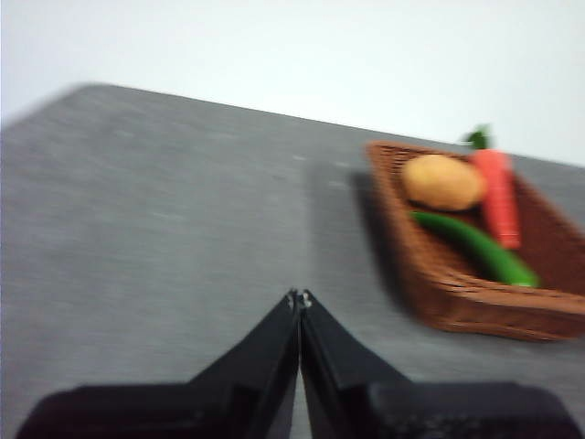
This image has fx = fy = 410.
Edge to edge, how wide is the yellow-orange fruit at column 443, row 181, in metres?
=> Maybe 0.063 metres.
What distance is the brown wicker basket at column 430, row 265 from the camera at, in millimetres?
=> About 289 millimetres.
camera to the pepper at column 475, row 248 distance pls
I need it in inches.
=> It's 15.2 inches away.
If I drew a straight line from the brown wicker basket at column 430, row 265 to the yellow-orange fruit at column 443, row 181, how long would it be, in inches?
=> Best guess: 7.9 inches.
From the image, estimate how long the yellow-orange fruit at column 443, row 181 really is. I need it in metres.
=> Estimated 0.097 metres.
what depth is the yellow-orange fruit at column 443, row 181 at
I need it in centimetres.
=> The depth is 46.1 centimetres.
